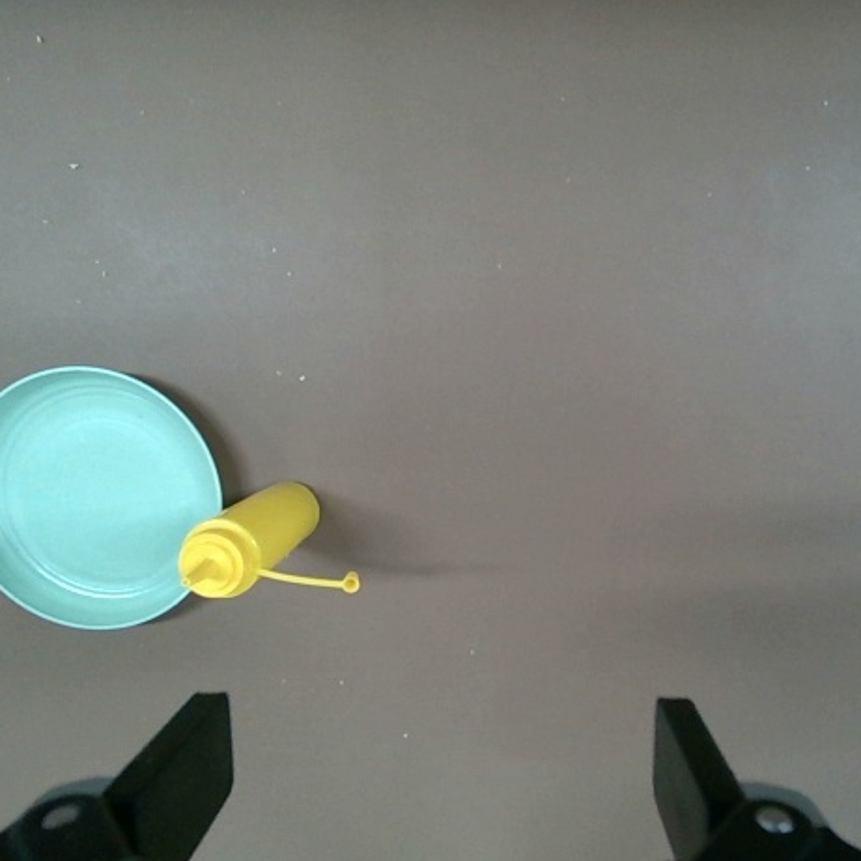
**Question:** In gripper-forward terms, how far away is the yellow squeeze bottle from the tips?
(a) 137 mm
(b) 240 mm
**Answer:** (b) 240 mm

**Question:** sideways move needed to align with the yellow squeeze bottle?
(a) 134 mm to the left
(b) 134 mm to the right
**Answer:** (a) 134 mm to the left

